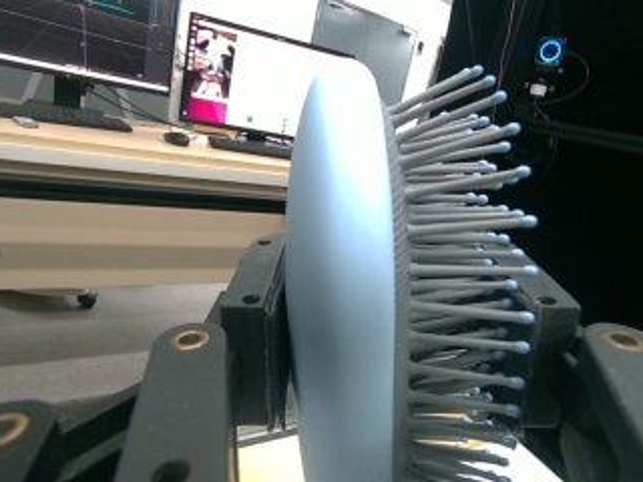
Q: Which is nearer in depth, the spot at pixel (x=55, y=49) or the spot at pixel (x=366, y=432)? Reply in plain English.
A: Out of the spot at pixel (x=55, y=49) and the spot at pixel (x=366, y=432), closest to the camera is the spot at pixel (x=366, y=432).
Q: How far apart, point to point, are the spot at pixel (x=121, y=211) and the spot at pixel (x=55, y=49)? Reply in plain English.
A: Between the spot at pixel (x=121, y=211) and the spot at pixel (x=55, y=49), the distance is 0.58 meters.
Q: What depth would a depth sensor at the camera report for the spot at pixel (x=199, y=77)? Reply in plain English.
A: The camera's distance to the spot at pixel (x=199, y=77) comes out to 1.51 meters.
Q: Relative to the camera, is the spot at pixel (x=121, y=211) farther off than the spot at pixel (x=123, y=79)?
A: no
Q: What's the spatial distance between the spot at pixel (x=69, y=29) and the spot at pixel (x=366, y=432)? Reply in plain English.
A: The segment joining the spot at pixel (x=69, y=29) and the spot at pixel (x=366, y=432) has a length of 1.63 meters.
Q: quick q: the spot at pixel (x=69, y=29) under 2.7 meters from the cam?
A: yes
